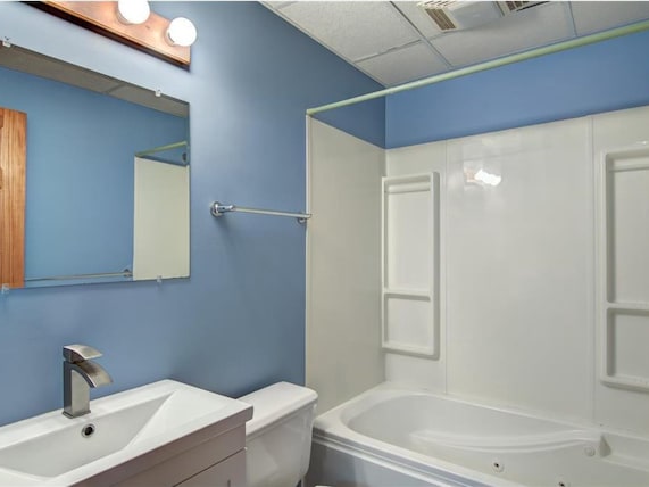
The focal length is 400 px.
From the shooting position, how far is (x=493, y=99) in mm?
2301

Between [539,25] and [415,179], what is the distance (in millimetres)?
1017

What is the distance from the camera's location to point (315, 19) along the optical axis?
1.89 m

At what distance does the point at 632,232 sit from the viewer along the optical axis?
1898 millimetres

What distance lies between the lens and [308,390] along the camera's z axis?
67.4 inches

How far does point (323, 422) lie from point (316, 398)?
1.37ft

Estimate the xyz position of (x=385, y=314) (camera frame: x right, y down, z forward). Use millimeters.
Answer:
(410, 474, 2649)

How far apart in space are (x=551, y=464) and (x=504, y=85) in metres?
2.04

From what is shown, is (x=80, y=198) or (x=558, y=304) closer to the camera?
(x=80, y=198)

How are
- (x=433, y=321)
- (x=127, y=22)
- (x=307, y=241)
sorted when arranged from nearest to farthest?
(x=127, y=22) → (x=307, y=241) → (x=433, y=321)

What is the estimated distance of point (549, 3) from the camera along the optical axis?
176 centimetres

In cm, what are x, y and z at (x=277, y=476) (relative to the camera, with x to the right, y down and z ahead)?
(-18, 89, 153)

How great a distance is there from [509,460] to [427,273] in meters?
1.09

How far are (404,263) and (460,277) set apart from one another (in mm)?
374

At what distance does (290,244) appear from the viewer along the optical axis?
193 cm

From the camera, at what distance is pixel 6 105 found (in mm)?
1057

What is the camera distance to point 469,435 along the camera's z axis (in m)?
2.28

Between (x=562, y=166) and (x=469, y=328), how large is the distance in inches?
40.6

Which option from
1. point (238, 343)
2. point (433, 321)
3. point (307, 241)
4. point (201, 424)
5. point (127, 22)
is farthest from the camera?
point (433, 321)

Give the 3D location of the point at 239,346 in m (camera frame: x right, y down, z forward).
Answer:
(-0.36, 0.43, 1.68)

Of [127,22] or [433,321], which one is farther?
[433,321]

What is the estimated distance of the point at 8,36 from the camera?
41.8 inches

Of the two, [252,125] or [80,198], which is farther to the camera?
[252,125]
